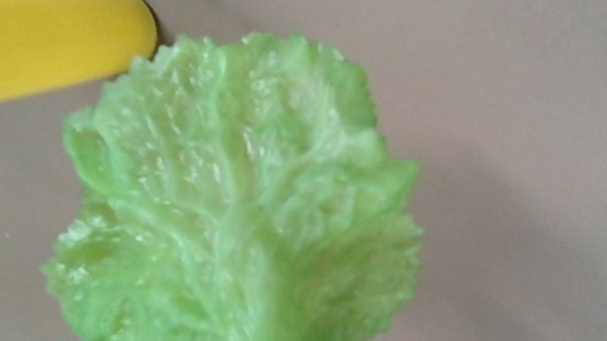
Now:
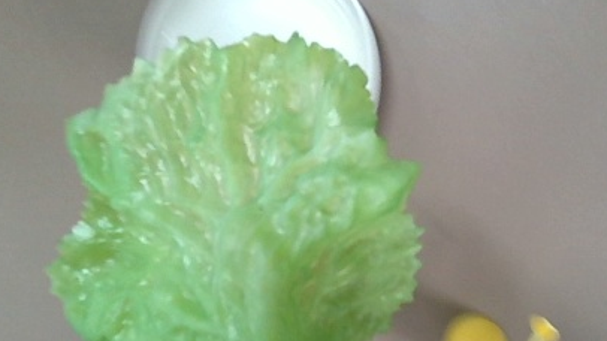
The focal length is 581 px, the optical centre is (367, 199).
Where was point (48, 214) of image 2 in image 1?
out of view
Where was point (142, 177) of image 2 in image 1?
moved
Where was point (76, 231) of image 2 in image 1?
moved
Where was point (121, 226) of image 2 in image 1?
moved
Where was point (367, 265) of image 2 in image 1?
moved
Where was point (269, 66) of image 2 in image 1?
moved
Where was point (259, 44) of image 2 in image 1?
moved
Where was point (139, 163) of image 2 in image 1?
moved
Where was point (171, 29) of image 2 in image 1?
out of view
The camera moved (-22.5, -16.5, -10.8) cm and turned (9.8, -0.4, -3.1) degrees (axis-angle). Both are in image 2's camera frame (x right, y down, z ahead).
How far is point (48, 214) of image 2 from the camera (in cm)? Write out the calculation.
In image 1: out of view, so can't triangulate
Depth ≈ 54.7 cm
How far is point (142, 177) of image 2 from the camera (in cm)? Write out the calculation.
In image 1: it moved, so can't triangulate
Depth ≈ 14.9 cm
